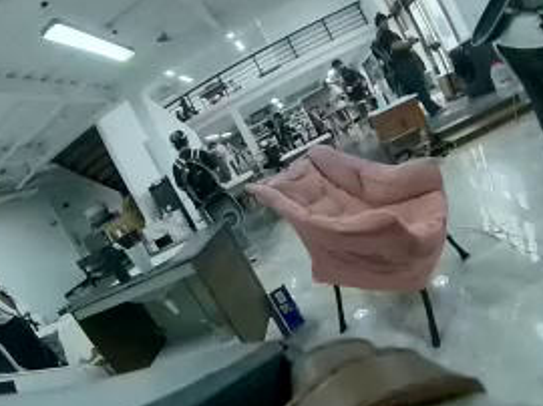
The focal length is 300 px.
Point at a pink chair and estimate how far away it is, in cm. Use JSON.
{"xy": [371, 220], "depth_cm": 102.2}
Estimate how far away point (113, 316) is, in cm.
142.6
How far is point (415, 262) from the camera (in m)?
1.08
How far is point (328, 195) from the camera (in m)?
1.56
